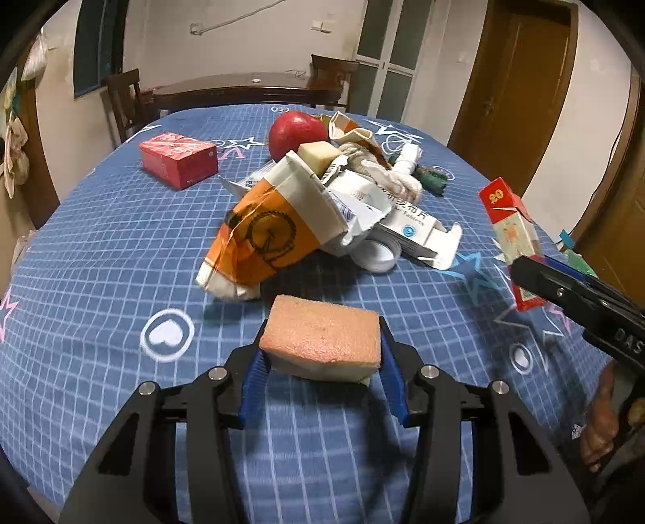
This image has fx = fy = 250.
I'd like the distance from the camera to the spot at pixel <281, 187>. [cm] 11.6 cm
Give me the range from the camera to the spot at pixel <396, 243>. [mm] 190 mm
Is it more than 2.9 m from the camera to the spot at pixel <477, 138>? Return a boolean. false
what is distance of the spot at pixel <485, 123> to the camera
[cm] 153.5 cm
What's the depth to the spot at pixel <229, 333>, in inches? 5.3 in
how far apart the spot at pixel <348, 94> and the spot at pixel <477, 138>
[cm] 122.7 cm
